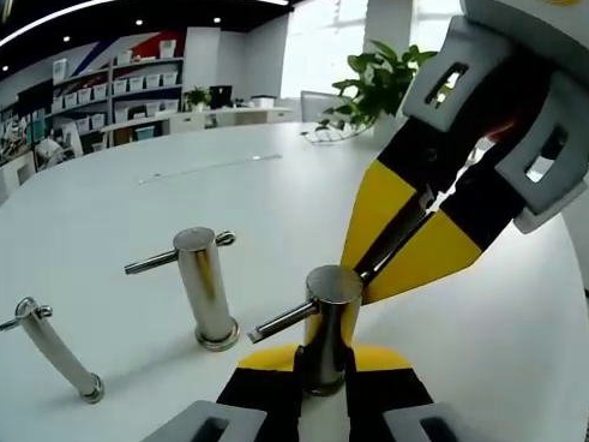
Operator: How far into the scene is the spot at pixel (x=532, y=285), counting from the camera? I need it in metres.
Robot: I'd estimate 0.162 metres.
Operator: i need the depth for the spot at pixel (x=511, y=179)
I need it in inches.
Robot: I'd say 2.2 inches.
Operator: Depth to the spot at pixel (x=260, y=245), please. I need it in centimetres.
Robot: About 21.8 centimetres from the camera.
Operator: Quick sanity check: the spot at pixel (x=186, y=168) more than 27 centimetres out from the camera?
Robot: Yes.
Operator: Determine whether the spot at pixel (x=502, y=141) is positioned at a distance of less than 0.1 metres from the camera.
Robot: Yes.
